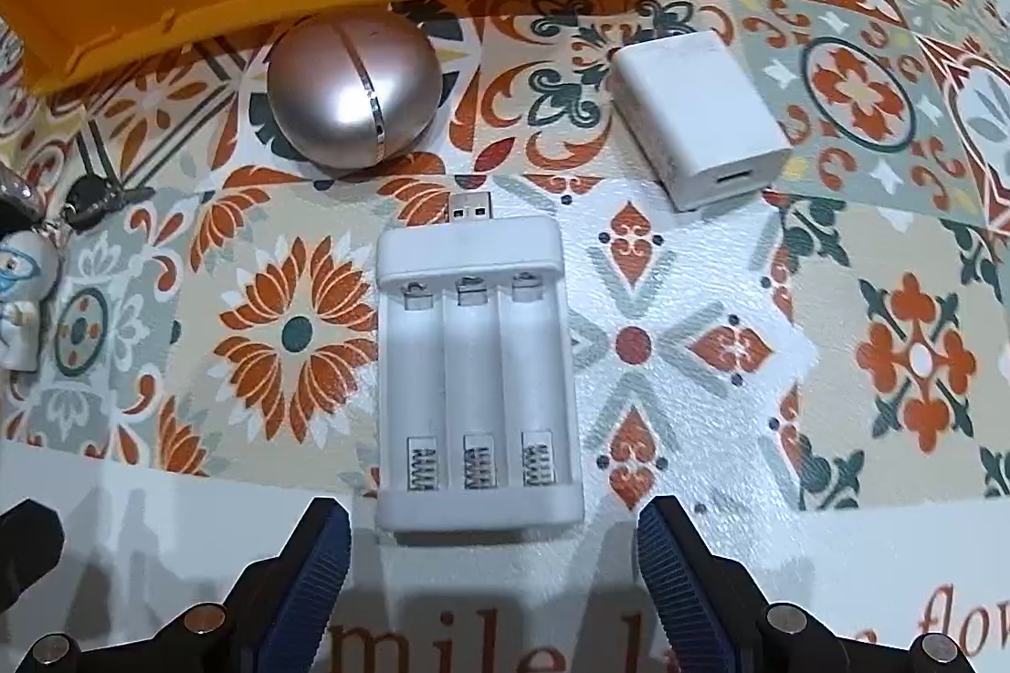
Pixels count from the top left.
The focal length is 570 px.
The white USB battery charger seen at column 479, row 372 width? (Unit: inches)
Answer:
~1.8 inches
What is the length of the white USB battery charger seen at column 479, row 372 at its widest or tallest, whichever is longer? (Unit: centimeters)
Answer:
~7.5 centimeters
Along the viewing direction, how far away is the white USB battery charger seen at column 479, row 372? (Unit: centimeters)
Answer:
~13.7 centimeters
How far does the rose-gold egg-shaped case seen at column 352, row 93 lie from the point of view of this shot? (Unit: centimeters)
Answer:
~13.7 centimeters
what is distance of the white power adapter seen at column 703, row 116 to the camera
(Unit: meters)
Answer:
~0.131 meters
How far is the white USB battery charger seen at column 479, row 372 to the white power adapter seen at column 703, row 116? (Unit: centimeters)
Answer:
~9.0 centimeters
